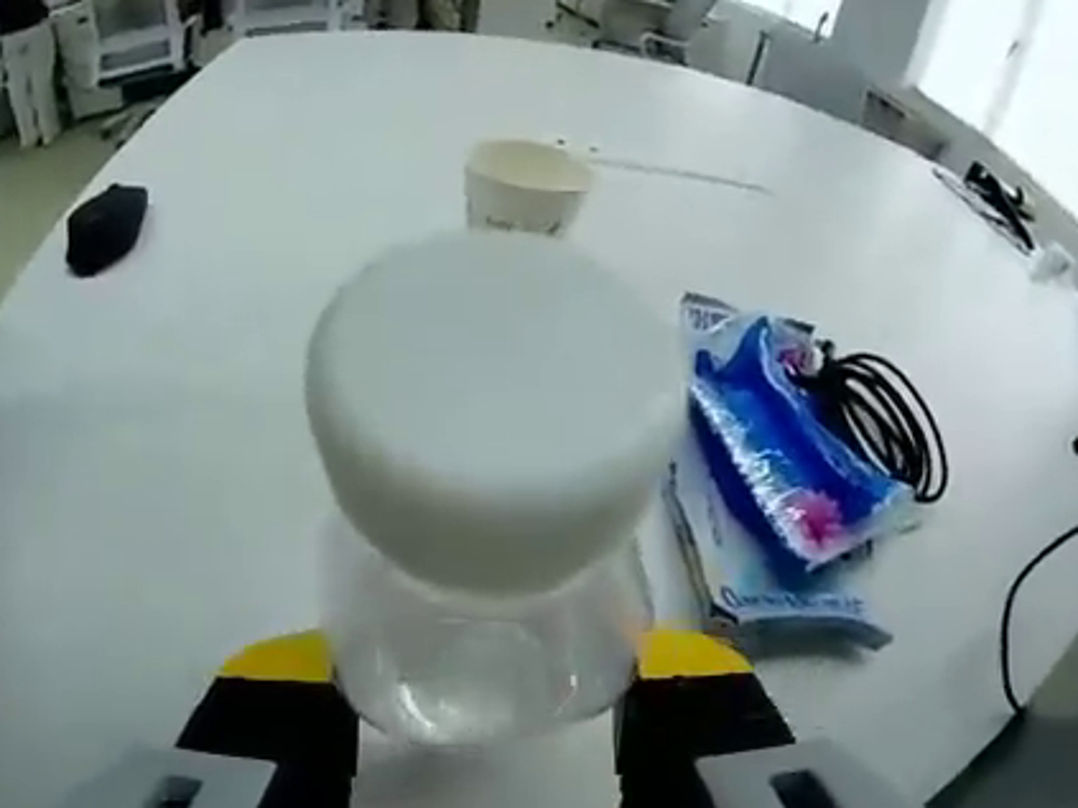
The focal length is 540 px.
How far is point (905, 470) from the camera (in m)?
0.264
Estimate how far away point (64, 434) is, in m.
0.223
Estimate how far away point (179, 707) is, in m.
0.155
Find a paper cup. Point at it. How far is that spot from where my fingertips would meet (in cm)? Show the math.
Where the fingertips would meet: at (473, 600), depth ≈ 12.4 cm
Paper cup: at (531, 182), depth ≈ 28.7 cm
Forward = object depth - fingertip depth = 28.7 - 12.4 = 16.3 cm
Right of the fingertips ≈ 2.9 cm
Down from the fingertips ≈ -17.0 cm
Distance = sqrt(forward^2 + right^2 + down^2) = sqrt(16.3^2 + 2.9^2 + (-17.0)^2) = 23.7 cm
